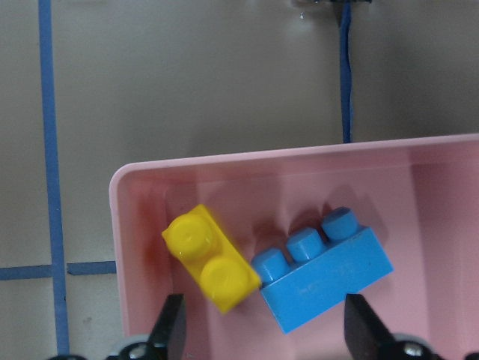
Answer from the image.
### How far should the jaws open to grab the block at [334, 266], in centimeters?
Roughly 6.0 cm.

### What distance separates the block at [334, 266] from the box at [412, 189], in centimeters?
Roughly 10.1 cm.

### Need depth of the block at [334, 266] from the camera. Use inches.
Roughly 10.1 in.

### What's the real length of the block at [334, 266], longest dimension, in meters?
Roughly 0.094 m.

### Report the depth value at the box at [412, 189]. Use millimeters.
Roughly 295 mm.

